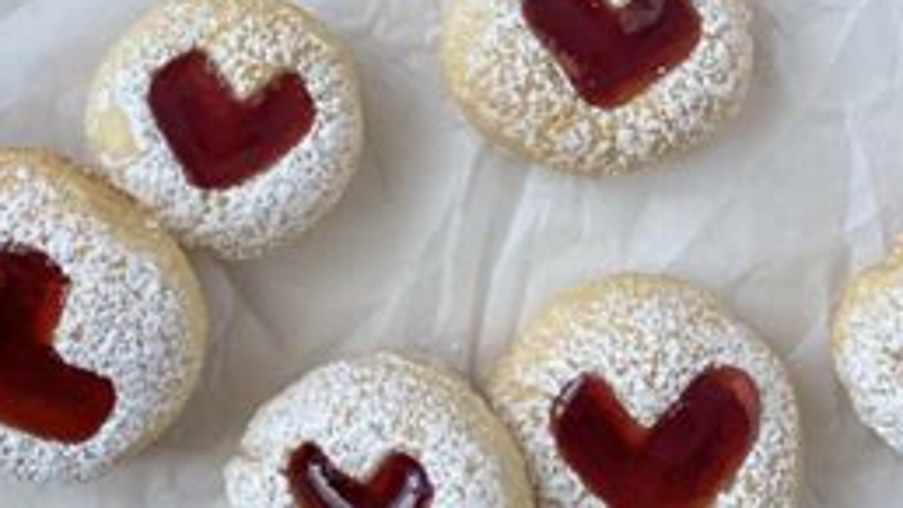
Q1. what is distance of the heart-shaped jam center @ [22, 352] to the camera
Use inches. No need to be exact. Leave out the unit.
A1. 18

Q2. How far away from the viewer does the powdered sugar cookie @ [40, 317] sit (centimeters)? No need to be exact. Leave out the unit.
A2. 44

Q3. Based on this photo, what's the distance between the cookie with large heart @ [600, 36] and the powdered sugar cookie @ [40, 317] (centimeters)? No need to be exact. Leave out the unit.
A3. 8

